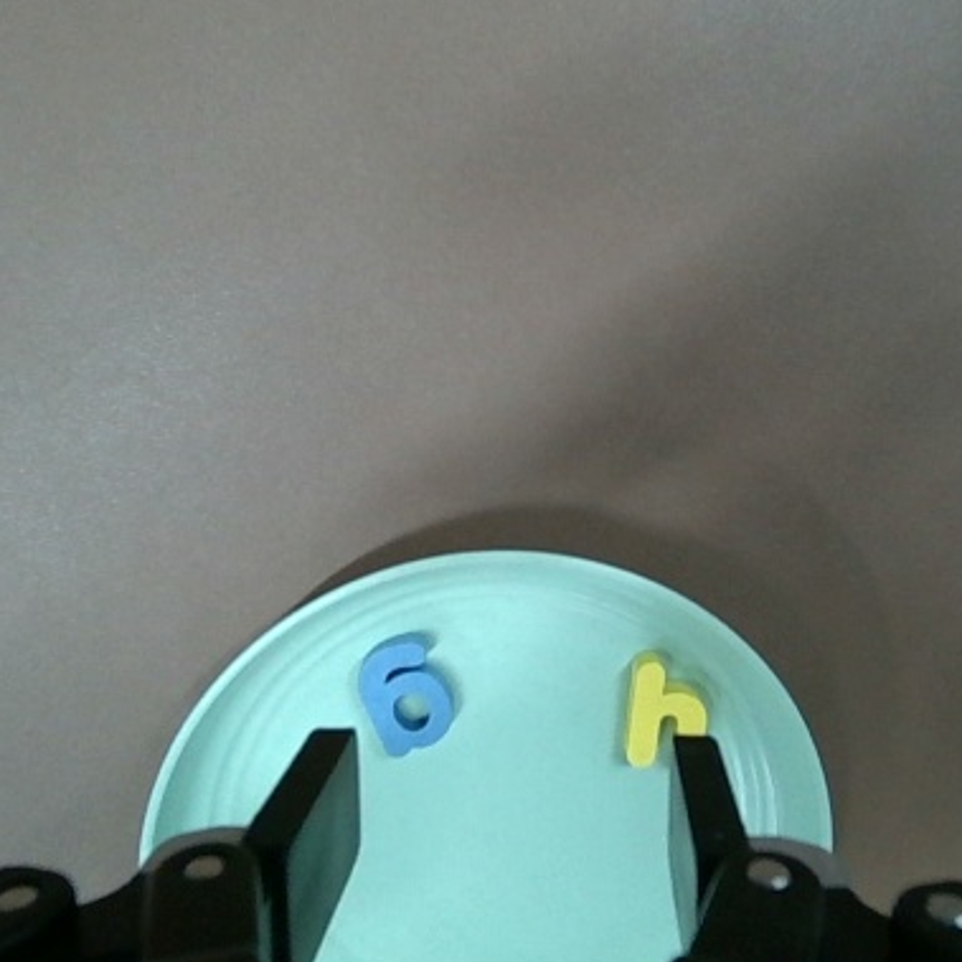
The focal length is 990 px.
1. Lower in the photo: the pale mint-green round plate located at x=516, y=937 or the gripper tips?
the pale mint-green round plate located at x=516, y=937
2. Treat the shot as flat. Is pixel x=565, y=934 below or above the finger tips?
below
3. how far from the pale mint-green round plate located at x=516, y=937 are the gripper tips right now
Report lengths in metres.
0.177
